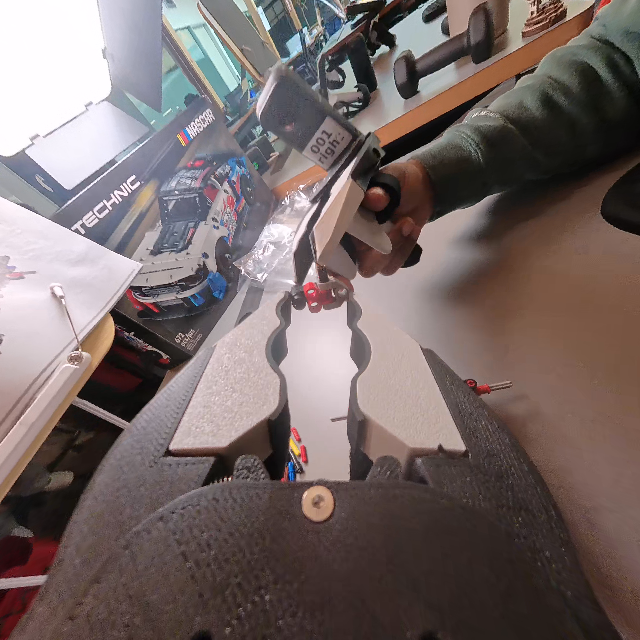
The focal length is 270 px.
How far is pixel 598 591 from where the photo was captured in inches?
5.34

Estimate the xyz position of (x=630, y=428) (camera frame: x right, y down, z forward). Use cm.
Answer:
(18.9, 6.6, 16.4)

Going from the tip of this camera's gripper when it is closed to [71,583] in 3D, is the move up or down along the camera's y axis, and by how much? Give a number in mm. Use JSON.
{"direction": "down", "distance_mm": 57}

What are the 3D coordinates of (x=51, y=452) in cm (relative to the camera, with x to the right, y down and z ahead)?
(-173.0, 85.5, 173.2)

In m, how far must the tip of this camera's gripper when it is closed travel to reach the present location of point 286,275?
0.31

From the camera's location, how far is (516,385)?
0.21 meters

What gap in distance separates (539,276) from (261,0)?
7421 mm

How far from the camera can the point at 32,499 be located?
1589 millimetres

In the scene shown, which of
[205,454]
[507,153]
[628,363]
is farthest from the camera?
[507,153]

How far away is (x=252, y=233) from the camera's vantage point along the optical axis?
55.8 centimetres

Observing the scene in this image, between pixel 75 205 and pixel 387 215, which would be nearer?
pixel 387 215

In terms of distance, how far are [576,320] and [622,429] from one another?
8.4 centimetres

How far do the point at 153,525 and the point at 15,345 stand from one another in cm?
31.0

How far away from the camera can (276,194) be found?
0.63 m

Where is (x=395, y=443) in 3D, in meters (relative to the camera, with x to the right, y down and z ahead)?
(0.018, 0.030, 0.065)

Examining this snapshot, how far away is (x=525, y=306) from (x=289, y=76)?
0.892 feet

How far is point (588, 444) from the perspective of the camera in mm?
168

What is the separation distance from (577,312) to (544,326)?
0.082 ft

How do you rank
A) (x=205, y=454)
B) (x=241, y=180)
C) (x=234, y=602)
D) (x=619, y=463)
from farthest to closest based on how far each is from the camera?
(x=241, y=180) → (x=619, y=463) → (x=205, y=454) → (x=234, y=602)

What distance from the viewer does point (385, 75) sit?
726 mm

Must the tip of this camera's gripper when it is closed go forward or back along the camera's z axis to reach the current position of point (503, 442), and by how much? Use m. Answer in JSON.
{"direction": "back", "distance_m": 0.088}

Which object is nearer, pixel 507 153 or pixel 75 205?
pixel 507 153

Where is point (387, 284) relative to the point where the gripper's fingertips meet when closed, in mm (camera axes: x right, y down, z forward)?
(87, -31, 190)

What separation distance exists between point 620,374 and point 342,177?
0.768ft

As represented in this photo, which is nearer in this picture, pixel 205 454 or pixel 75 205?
pixel 205 454

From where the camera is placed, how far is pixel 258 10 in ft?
16.14

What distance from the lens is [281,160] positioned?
0.74 m
